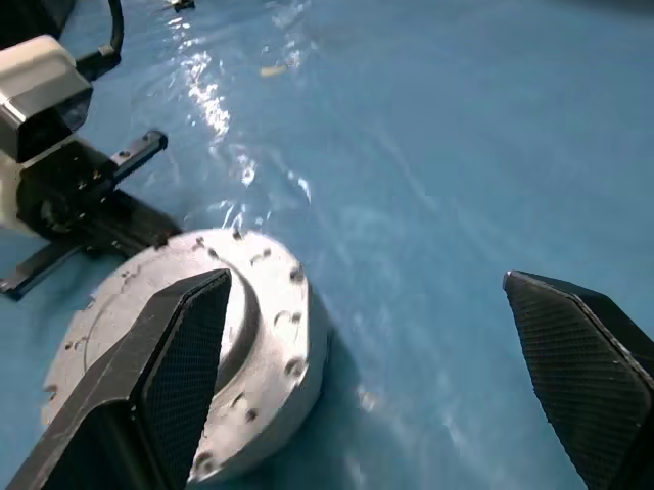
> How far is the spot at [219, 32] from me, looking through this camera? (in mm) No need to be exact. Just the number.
525
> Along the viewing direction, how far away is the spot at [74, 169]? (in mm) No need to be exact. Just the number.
200
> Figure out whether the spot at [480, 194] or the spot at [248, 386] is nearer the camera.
spot at [248, 386]
